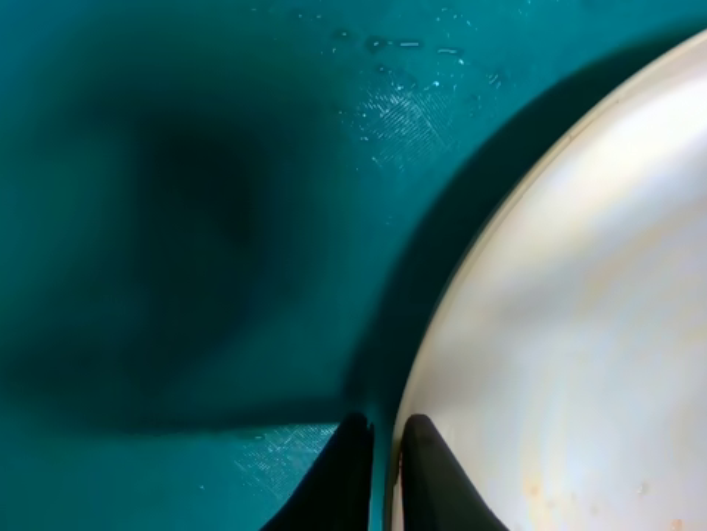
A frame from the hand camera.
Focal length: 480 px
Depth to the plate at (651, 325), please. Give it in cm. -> Roughly 10.5 cm from the viewpoint.
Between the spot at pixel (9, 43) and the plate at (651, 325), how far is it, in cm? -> They're about 13.5 cm apart.
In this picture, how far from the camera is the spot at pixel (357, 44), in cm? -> About 8.5 cm from the camera.
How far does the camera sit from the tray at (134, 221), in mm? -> It's about 88 mm away.
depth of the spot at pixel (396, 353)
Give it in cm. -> I'd estimate 9.8 cm.
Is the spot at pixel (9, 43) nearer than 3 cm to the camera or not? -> No
